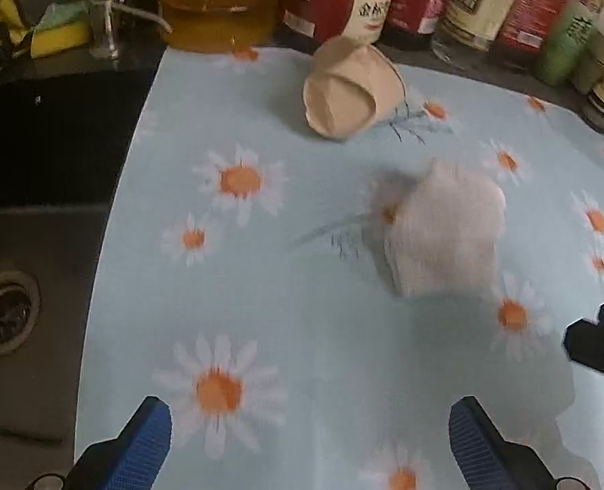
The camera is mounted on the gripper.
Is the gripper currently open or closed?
The gripper is open, as its two fingers are spread apart.

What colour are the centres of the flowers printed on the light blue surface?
The centres of the printed flowers are orange.

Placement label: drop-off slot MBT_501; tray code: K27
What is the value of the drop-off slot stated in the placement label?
The stated drop-off slot is MBT_501.

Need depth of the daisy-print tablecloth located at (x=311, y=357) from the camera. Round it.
Somewhere near 0.21 metres.

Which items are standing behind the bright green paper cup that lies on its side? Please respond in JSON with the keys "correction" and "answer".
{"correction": "The paper cup is beige or light brown, not bright green.", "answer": "Several bottles are standing behind it."}

